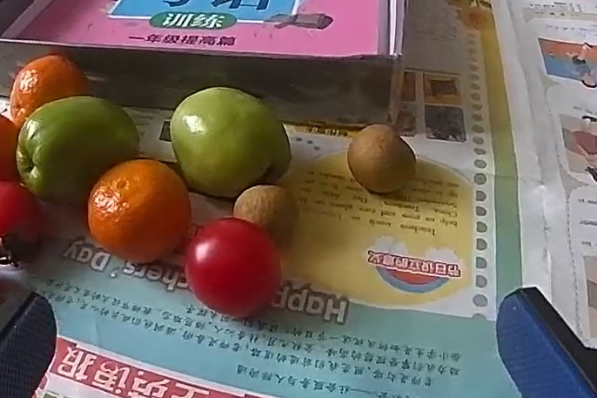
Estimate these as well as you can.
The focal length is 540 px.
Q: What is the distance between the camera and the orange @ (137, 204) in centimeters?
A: ~17.7 cm
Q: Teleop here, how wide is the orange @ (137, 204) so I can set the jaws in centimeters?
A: ~3.7 cm
